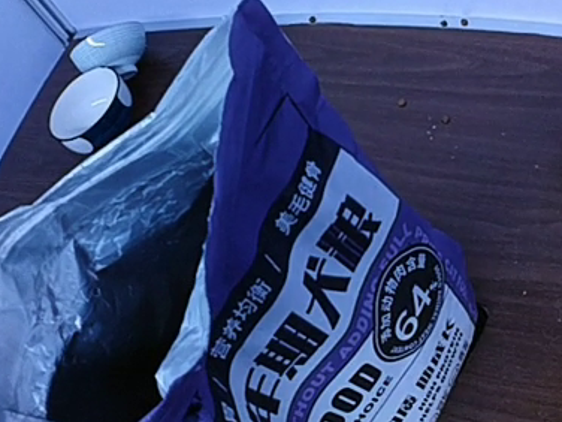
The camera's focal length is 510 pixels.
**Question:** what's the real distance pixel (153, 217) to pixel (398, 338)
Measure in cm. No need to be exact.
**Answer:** 13 cm

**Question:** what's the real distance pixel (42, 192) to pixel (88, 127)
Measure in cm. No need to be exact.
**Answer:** 14 cm

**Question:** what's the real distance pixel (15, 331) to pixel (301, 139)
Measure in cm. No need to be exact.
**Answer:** 14 cm

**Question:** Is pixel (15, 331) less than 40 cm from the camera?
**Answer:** Yes

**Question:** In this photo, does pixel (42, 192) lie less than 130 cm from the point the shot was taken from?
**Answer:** Yes

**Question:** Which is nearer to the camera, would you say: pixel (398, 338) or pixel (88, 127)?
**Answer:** Pixel (398, 338)

